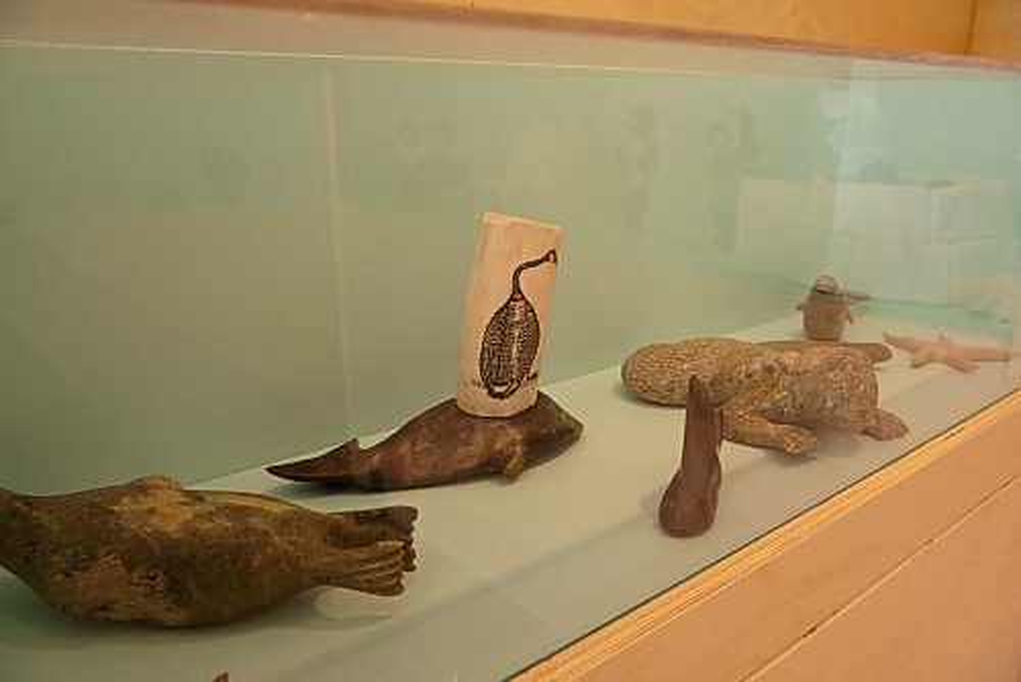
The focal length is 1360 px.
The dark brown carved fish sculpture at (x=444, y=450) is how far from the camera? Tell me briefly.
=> It's roughly 988 mm from the lens.
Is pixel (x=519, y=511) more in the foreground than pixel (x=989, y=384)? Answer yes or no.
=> yes
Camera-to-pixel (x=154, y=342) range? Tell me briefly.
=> Roughly 934 mm from the viewpoint.
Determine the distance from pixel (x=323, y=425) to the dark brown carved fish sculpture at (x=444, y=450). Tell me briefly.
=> I'd say 103 mm.
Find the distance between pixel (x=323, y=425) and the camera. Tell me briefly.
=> Roughly 1030 mm.
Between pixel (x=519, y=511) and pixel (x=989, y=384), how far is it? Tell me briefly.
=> Straight line: 562 mm.
